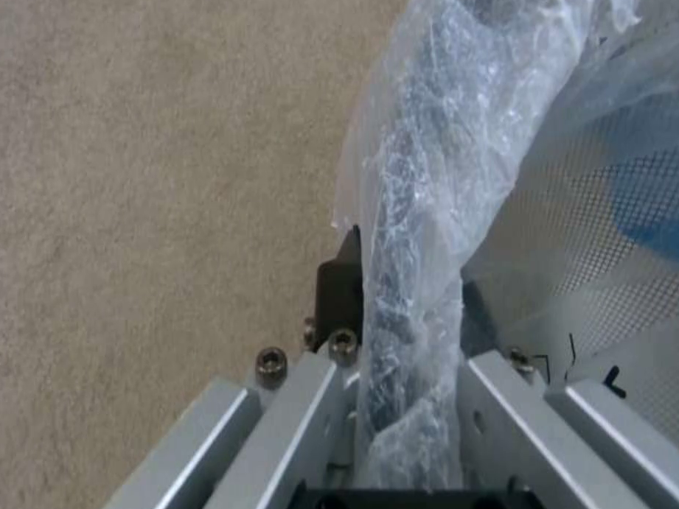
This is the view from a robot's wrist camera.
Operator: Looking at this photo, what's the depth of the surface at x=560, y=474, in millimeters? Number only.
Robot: 62
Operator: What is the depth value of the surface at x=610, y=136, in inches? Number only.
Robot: 7.2
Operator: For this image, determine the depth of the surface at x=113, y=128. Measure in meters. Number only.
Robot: 0.395
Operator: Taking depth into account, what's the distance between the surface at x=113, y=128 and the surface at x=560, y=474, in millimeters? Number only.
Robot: 462
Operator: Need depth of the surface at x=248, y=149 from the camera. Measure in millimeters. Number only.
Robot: 412
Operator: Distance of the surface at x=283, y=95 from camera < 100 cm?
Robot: yes
